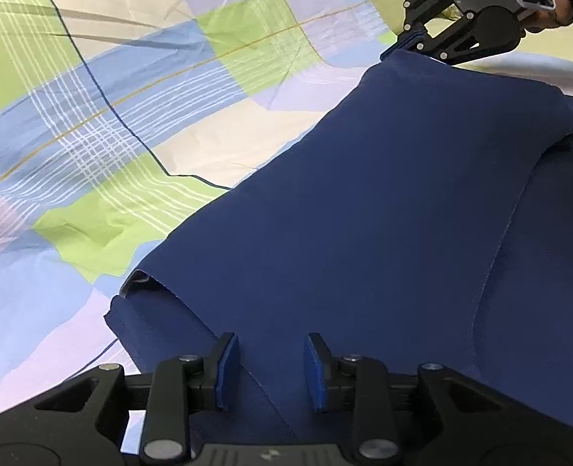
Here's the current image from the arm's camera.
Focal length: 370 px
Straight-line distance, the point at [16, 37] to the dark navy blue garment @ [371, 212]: 43 cm.
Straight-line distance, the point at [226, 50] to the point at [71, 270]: 37 cm.
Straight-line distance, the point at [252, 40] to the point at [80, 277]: 42 cm.
